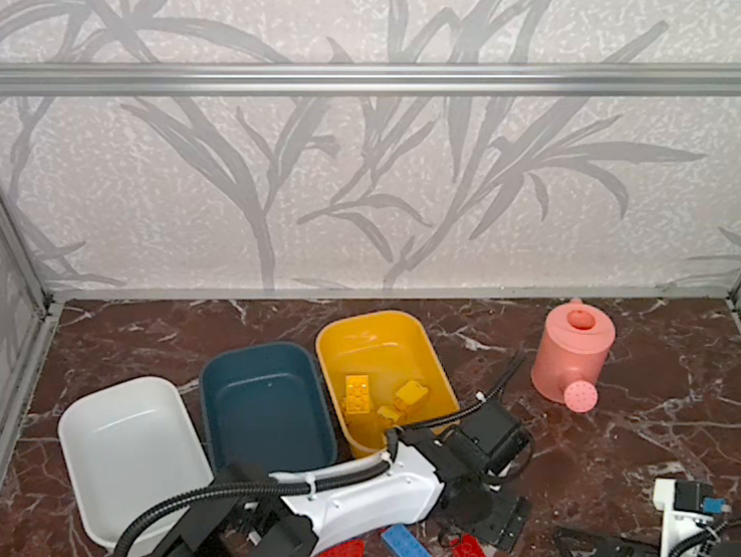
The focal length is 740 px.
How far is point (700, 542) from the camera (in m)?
0.700
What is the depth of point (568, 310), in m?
1.062
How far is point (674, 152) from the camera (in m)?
1.073
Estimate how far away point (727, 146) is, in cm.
106.7
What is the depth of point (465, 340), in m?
1.175
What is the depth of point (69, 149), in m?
1.062
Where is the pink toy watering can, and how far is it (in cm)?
(576, 334), 102.2 cm
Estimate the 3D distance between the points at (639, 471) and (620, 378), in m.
0.162
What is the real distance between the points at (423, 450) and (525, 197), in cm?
58.8
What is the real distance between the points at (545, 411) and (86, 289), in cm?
78.8
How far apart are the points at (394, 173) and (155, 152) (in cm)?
34.9
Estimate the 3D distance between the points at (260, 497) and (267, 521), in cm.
2.0
